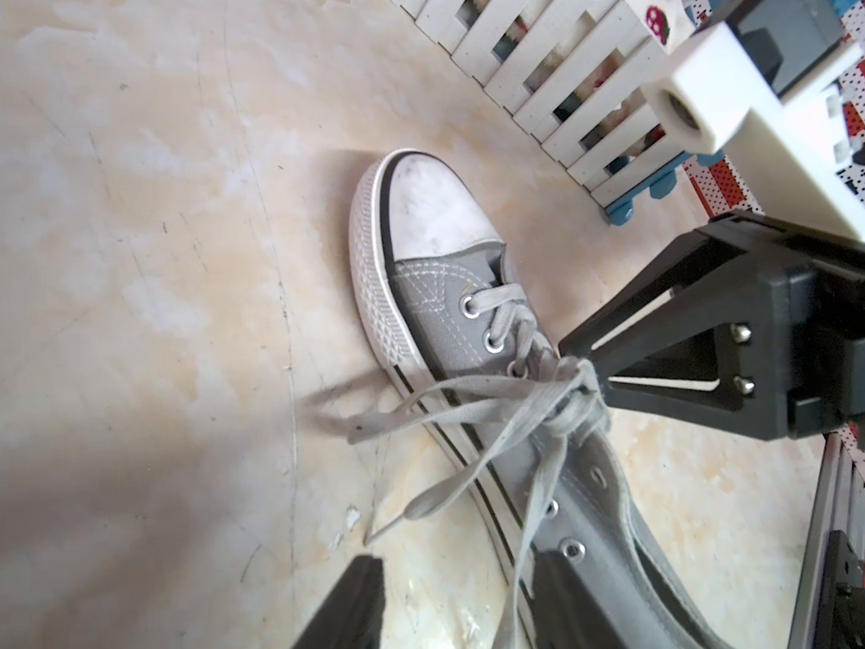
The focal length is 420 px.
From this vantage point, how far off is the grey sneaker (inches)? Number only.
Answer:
6.0
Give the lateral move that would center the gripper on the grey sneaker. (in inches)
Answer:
right 0.8
